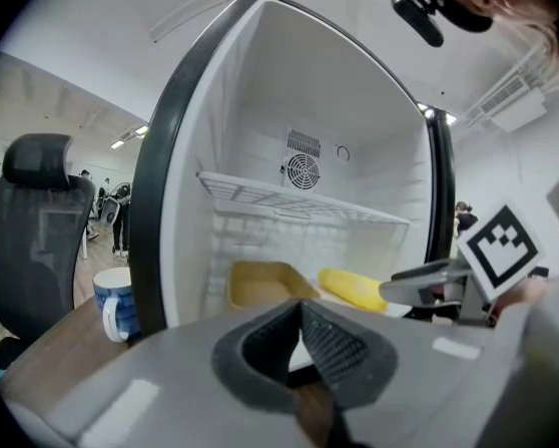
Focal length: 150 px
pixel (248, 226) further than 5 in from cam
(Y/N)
Y
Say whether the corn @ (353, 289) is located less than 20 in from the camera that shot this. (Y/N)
Y
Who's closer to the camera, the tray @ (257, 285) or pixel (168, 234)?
pixel (168, 234)
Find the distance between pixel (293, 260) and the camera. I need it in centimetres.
34.6 cm
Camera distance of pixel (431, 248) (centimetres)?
21.0 cm
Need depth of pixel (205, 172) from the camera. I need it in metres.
0.116 m
